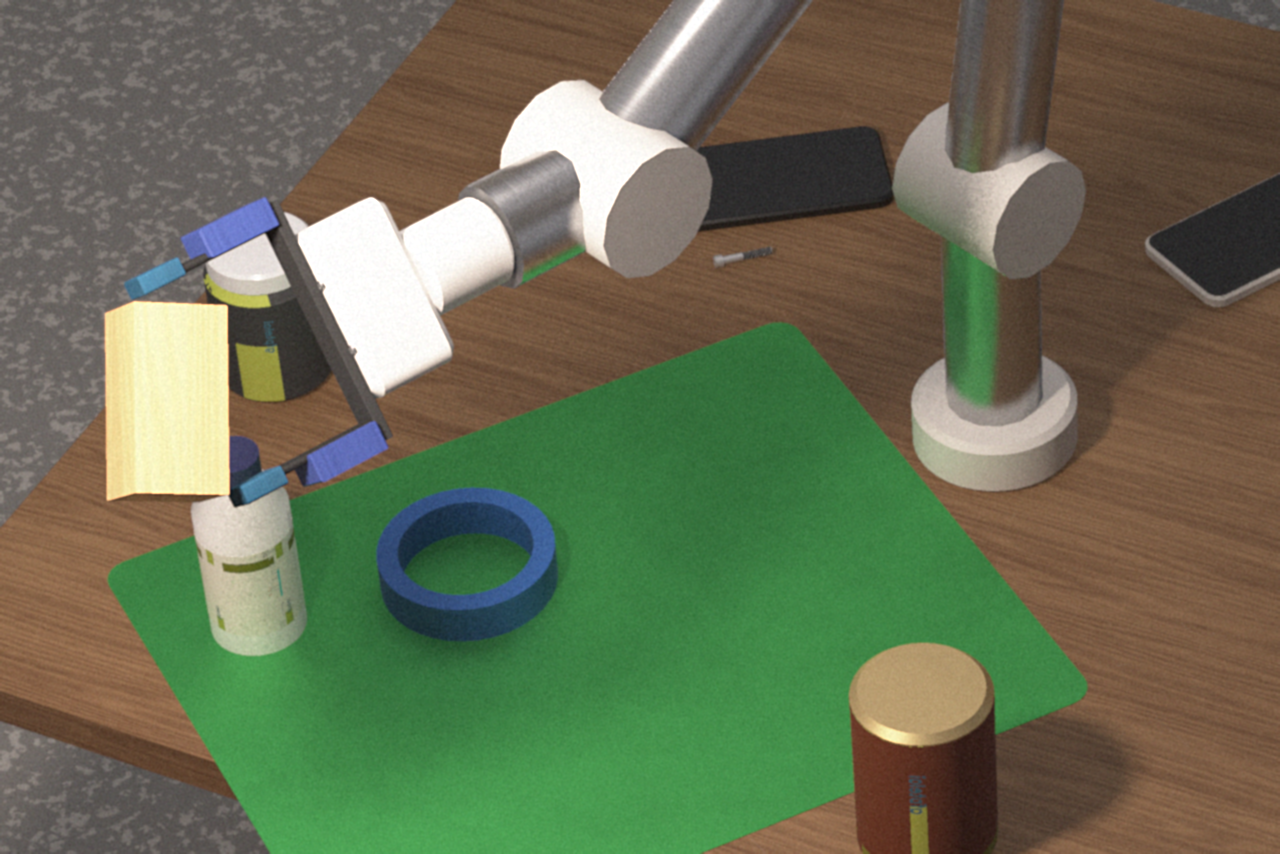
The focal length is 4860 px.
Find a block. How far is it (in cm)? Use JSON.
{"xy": [167, 402], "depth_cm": 226.1}
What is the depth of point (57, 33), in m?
4.167
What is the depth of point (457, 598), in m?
2.672
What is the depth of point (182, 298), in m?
3.888
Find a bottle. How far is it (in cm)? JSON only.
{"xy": [250, 563], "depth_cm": 263.8}
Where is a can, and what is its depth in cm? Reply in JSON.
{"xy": [924, 752], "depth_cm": 245.2}
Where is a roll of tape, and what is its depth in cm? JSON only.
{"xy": [471, 608], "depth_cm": 266.5}
